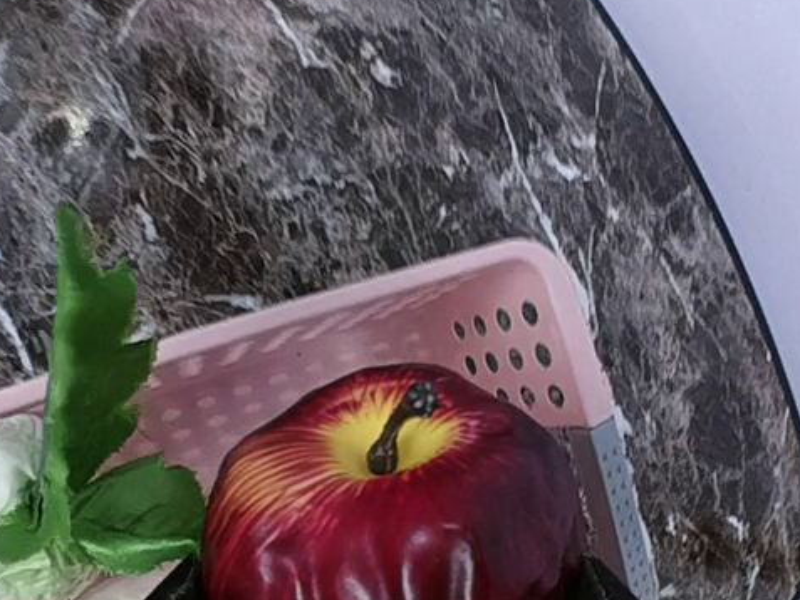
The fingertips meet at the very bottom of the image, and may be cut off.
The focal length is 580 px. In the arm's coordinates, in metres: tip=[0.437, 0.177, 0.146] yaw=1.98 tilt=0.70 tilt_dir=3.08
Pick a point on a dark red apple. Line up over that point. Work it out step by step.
Dark red apple: pixel (394, 542)
Spot straight below the gripper: (392, 589)
Error right in the picture ≈ -0.008 m
Error up in the picture ≈ 0.015 m
Picture right, in the arm's axes = (cos(yaw), sin(yaw)) = (cos(1.98), sin(1.98)) = (-0.398, 0.917)
Picture up, in the arm's axes = (-sin(yaw), cos(yaw)) = (-0.917, -0.398)
Move = error right · picture right + error up · picture up = -0.008 · (-0.398, 0.917) + 0.015 · (-0.917, -0.398) = (-0.011, -0.013) m
New position = tip + move = (0.437, 0.177) + (-0.011, -0.013) = (0.426, 0.164) m
Distance to move = √((-0.011)² + (-0.013)²) = 0.017 m
Lined up before moving (within 0.02 m)? 0.017 < 0.02, so yes
